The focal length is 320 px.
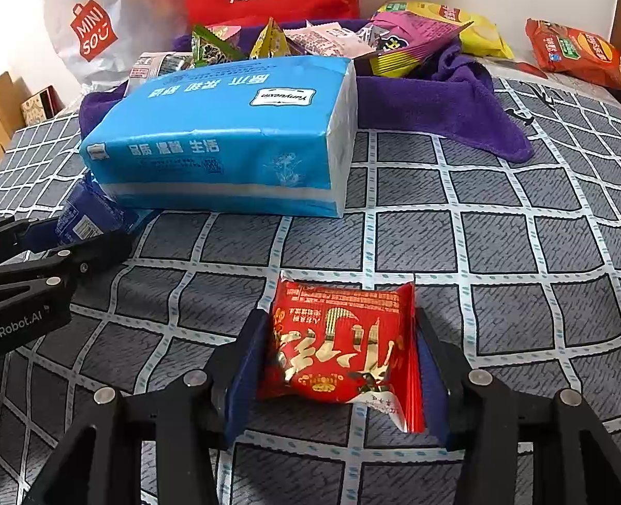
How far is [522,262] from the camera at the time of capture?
126mm

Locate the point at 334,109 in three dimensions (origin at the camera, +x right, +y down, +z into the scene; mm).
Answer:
(9, -59, 123)

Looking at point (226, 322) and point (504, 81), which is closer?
point (226, 322)

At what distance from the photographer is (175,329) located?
13.0cm

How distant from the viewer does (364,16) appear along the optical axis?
386 millimetres

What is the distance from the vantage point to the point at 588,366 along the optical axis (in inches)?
3.44

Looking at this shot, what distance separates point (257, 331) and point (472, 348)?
81 mm

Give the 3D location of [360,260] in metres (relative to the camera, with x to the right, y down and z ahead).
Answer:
(0.023, 0.004, 0.142)

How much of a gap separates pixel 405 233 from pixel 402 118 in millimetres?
95

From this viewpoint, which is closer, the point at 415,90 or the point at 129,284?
the point at 129,284

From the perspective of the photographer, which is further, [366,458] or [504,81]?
[504,81]

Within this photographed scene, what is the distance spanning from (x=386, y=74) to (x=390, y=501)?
267 mm

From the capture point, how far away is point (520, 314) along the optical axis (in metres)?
0.112

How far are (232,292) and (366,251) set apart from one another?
0.209 feet

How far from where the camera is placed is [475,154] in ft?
0.581

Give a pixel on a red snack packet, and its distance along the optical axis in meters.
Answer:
(341,345), 0.098 meters

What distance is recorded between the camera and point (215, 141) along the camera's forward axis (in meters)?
0.127

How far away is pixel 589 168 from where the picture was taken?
15.7 cm
